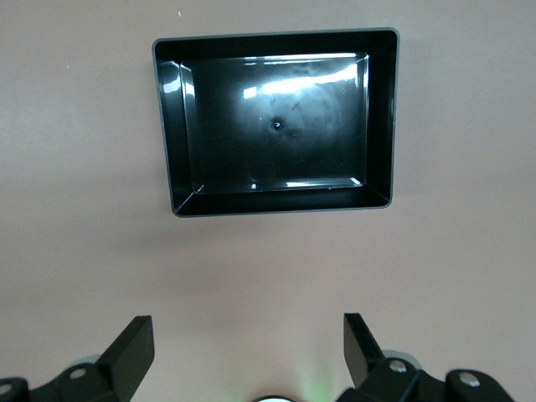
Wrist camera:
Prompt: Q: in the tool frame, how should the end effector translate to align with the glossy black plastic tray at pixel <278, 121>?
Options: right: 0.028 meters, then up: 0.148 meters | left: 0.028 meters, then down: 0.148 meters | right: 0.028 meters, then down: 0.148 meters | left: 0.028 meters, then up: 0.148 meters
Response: right: 0.028 meters, then up: 0.148 meters

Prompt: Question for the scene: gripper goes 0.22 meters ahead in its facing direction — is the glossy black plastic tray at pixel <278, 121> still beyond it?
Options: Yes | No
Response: Yes

